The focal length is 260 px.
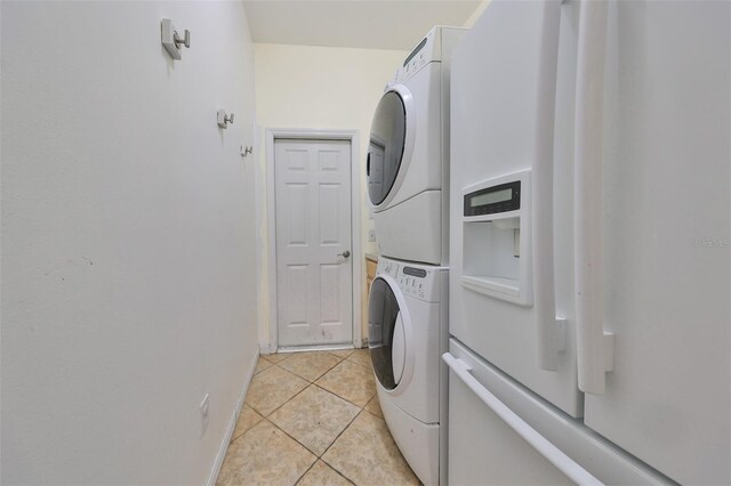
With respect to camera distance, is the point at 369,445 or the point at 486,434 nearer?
the point at 486,434

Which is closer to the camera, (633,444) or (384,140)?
(633,444)

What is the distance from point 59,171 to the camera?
1.45ft

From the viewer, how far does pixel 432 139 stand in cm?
92

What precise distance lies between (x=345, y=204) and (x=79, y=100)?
2.00m

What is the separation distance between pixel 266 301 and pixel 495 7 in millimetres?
2370

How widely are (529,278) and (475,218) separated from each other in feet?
0.72

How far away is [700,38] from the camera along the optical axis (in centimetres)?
30

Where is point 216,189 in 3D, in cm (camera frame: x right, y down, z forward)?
(-71, -25, 123)

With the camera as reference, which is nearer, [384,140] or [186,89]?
[186,89]

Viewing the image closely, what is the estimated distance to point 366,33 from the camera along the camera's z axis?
2.15 meters

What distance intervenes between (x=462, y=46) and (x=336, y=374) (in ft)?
6.68

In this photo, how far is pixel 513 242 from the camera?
689 millimetres

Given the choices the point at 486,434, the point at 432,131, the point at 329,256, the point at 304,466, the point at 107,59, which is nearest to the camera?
the point at 107,59

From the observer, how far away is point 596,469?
42 centimetres

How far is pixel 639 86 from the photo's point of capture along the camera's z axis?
1.13ft

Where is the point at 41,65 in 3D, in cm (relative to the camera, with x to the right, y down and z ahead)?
(-52, -28, 41)

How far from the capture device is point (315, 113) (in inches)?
90.7

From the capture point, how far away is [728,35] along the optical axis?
0.90ft

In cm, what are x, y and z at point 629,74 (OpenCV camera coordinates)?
(36, -23, 35)

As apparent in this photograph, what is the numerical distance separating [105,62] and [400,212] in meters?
0.92

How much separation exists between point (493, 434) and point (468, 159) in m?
0.71

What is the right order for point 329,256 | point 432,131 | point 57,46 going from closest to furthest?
point 57,46 → point 432,131 → point 329,256
